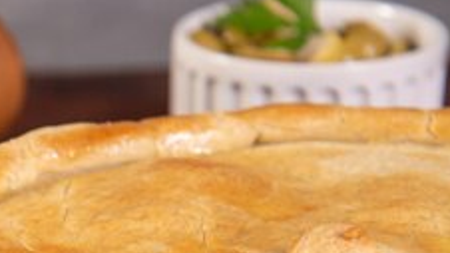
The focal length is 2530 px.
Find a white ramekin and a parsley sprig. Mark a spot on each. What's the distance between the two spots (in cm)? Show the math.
White ramekin: at (313, 80), depth: about 80.9 cm
Parsley sprig: at (275, 14), depth: about 84.0 cm
Offset in the image plane: about 2.5 cm
Depth offset = 84.0 - 80.9 = 3.1 cm
Distance = sqrt(offset in the image plane^2 + depth offset^2) = sqrt(2.5^2 + 3.1^2) = 4.0 cm
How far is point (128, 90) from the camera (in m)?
0.940
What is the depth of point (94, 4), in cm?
103.9
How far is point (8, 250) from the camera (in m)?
0.629
